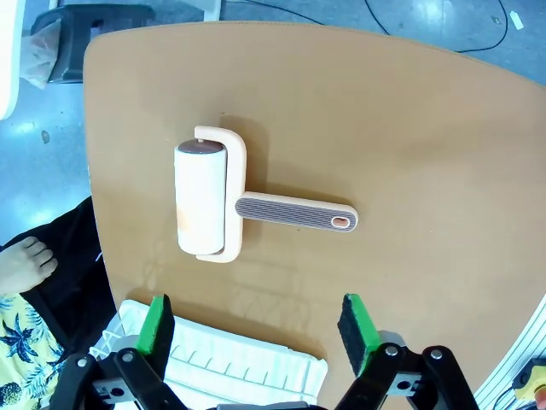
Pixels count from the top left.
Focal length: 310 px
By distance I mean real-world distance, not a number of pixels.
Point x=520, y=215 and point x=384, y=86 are 197 mm apart.
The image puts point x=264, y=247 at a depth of 319 mm.
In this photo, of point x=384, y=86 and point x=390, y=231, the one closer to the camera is point x=384, y=86.
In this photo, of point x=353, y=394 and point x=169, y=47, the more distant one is point x=169, y=47.
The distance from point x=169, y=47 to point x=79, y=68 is 698 mm.
